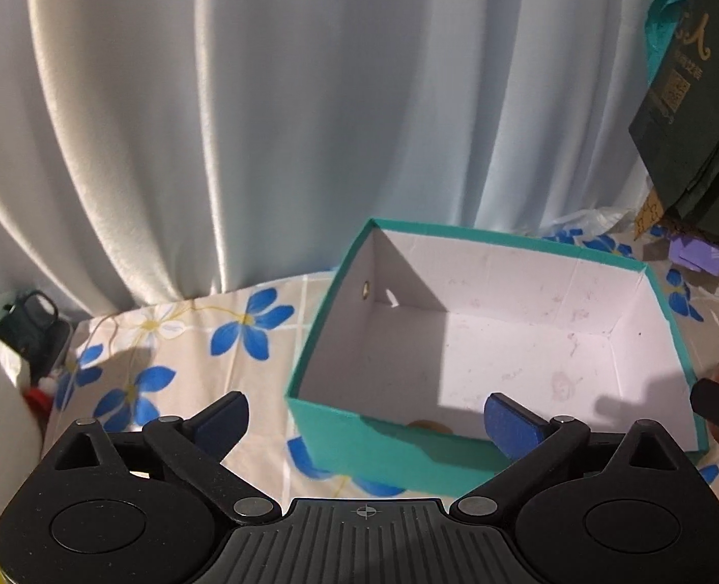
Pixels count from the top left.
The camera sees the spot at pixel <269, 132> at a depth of 34 cm.
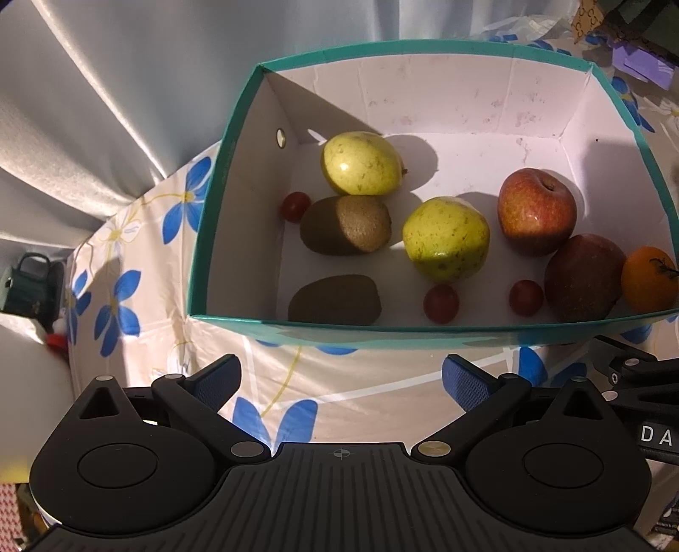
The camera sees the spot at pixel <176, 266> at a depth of 29 cm.
